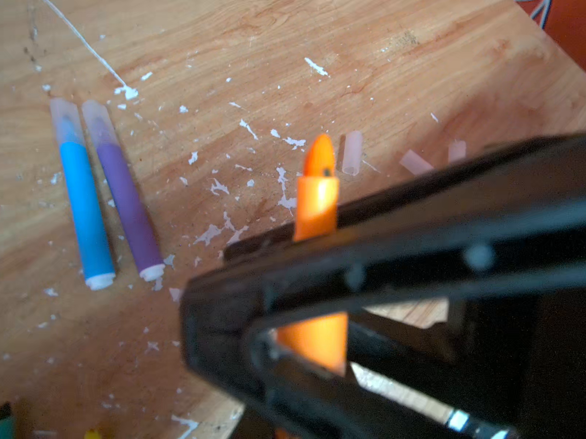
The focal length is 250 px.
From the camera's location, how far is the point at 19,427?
0.147 m

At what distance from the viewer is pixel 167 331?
6.71 inches

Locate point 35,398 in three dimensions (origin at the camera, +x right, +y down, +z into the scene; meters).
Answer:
(-0.147, 0.096, 0.151)

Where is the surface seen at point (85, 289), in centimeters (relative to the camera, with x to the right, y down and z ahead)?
(-13.6, 4.3, 16.9)

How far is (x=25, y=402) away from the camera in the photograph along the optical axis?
5.91 inches

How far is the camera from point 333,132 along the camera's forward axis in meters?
0.234

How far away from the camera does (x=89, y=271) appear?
160 millimetres

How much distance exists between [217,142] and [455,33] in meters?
0.341

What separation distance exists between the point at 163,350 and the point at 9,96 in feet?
0.700

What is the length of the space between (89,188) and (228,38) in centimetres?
18.0

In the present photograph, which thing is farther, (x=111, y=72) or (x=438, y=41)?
(x=438, y=41)

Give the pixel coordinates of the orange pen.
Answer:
(317,205)

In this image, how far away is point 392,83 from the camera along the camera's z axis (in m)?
0.265

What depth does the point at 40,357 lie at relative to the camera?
15.6 centimetres

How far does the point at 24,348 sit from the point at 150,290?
7.0cm

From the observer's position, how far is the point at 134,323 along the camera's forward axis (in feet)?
0.553

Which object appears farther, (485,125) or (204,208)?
(485,125)

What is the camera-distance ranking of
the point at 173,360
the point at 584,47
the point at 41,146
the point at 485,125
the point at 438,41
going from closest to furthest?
the point at 173,360 → the point at 41,146 → the point at 485,125 → the point at 438,41 → the point at 584,47
